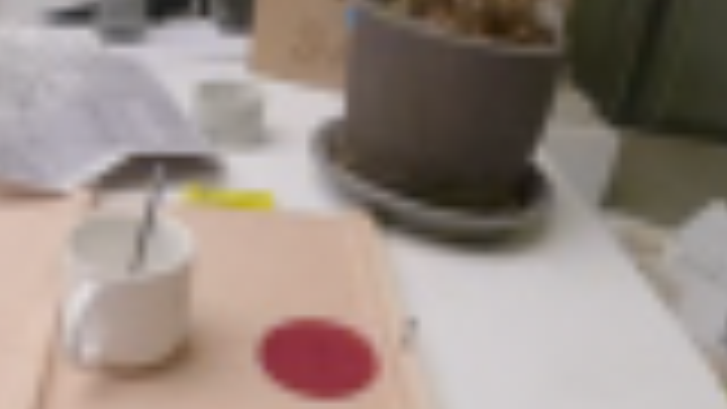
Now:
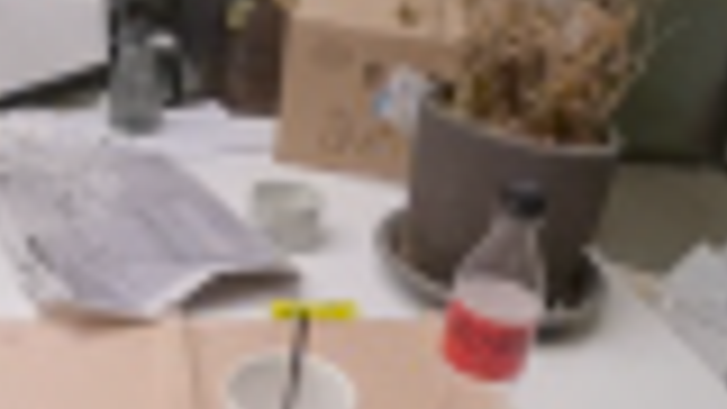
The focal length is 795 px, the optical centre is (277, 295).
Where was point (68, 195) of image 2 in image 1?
[30, 90]
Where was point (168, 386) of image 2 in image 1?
[53, 249]
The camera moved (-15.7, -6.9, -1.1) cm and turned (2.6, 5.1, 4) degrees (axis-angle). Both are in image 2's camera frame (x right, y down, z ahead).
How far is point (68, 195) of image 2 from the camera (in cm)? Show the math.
In image 1: (30, 90)
Lens distortion: too large to triangulate
Depth by eye ≈ 93.8 cm
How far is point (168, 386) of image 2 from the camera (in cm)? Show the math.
In image 1: (53, 249)
Lens distortion: small
Corrected for the turn = (53, 249) rotated by (-2.6, -5.1, -4) degrees = (-27, 303)
Disparity in x = -27 − 168 = -195 px
Pixels from centre = -27 − 277 = -304 px
Depth = (focal length × move right − pixels from centre × move ahead) / disparity = (795 × (-15.7) − (-304) × (-1.1)) / (-195) = (-12481.5 − 334.4) / (-195) = -12815.9 / (-195) = 65.7 cm
